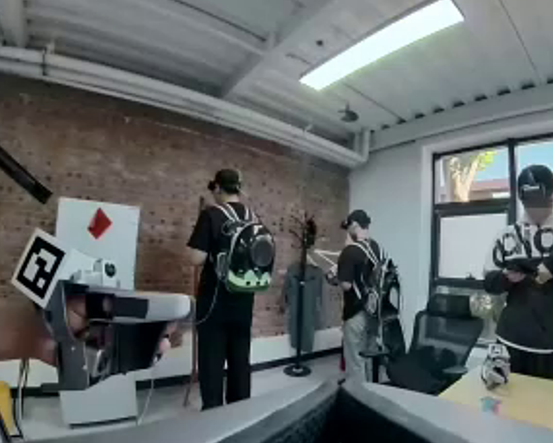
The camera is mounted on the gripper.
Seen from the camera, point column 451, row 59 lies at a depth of 6 ft.
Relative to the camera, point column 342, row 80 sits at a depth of 8 ft.
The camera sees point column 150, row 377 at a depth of 8 ft.
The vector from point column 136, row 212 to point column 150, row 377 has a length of 5 ft.
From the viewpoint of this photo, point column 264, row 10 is 6 ft away.
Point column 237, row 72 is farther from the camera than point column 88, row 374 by 8 ft.
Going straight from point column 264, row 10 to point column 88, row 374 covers 7 ft.
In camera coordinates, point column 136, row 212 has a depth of 7 ft.
